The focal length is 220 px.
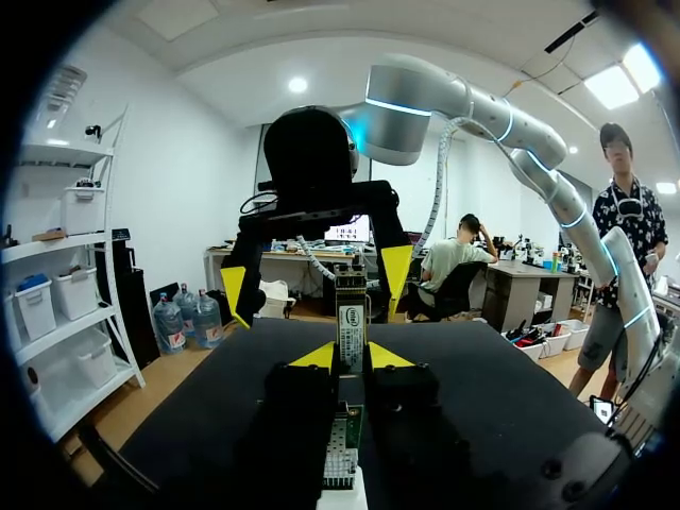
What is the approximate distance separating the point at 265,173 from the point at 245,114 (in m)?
0.98

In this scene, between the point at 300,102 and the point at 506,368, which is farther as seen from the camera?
the point at 300,102

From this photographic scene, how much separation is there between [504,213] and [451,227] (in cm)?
86.7

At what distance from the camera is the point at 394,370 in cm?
8.9

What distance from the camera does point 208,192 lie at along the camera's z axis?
7.424 feet

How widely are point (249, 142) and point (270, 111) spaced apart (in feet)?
2.43

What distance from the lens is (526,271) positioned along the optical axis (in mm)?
1592

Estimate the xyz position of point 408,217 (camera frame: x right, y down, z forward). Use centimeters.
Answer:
(77.0, -56.6, 287.6)

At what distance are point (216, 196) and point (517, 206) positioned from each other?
417.6 cm

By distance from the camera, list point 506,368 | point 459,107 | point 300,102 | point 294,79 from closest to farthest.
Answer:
point 459,107 → point 506,368 → point 294,79 → point 300,102

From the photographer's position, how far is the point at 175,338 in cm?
132.5

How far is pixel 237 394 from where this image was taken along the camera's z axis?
0.27 metres

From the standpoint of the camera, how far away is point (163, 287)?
1.62m

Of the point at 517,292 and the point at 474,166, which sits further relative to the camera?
the point at 474,166

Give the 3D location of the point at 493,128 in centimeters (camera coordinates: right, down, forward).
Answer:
(23.2, -21.4, 26.1)

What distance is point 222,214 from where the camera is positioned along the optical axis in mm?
2620

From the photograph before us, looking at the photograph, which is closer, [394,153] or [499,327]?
[394,153]

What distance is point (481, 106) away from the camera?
9.24 inches

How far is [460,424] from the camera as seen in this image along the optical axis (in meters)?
0.22

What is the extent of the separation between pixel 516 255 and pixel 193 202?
159.11 inches

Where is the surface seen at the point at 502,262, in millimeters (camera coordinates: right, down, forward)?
(1622, 34, 2004)

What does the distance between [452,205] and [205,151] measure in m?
3.30

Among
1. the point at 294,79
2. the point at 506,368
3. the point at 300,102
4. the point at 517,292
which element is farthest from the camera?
the point at 300,102
